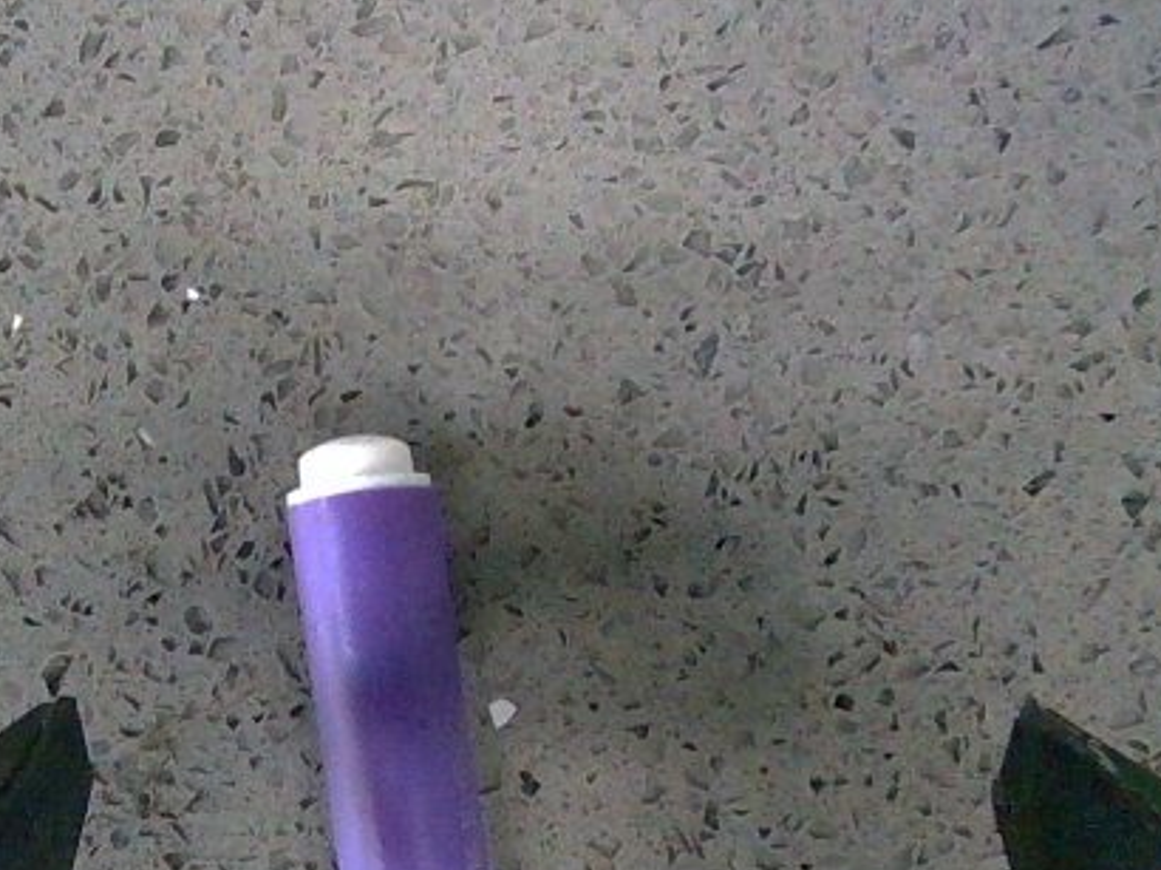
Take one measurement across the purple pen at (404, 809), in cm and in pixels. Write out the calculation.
Real size ≈ 1.6 cm
Edge pixels: (328, 821), (480, 799)
Size in the image = √((480 - 328)² + (821 - 799)²) = 154 px
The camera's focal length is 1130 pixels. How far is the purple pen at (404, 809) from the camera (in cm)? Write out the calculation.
Distance = focal length × real size / size in the image = 1130 × 1.6 / 154 = 11.7 cm
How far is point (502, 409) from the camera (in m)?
0.131
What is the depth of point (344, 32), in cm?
13.6
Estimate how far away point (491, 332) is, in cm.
13.2
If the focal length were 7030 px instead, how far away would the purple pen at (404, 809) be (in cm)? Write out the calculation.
Distance = focal length × real size / size in the image = 7030 × 1.6 / 154 = 73.0 cm
